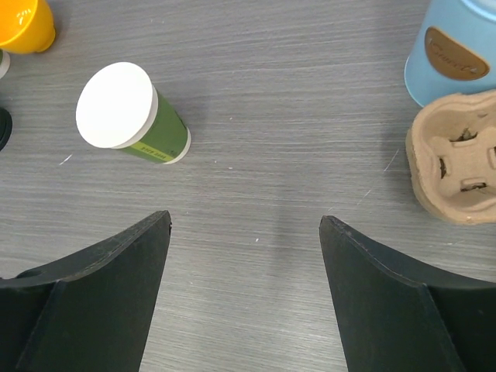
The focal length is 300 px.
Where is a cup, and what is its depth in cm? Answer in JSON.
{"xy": [122, 115], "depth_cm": 29.0}
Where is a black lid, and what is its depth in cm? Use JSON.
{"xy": [5, 119], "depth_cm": 47.8}
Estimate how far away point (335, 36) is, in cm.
36.2
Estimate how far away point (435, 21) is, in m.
0.231
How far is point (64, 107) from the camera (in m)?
0.460
